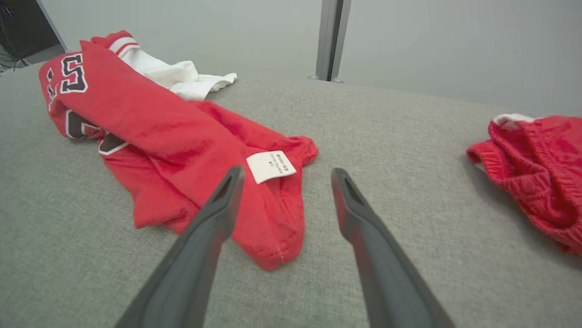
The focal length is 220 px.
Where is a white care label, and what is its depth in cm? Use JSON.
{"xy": [269, 164], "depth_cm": 16.3}
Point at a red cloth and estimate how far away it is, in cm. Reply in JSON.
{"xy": [174, 141], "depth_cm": 16.4}
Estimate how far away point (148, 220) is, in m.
0.14
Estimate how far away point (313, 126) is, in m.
0.24
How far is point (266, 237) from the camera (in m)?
0.13
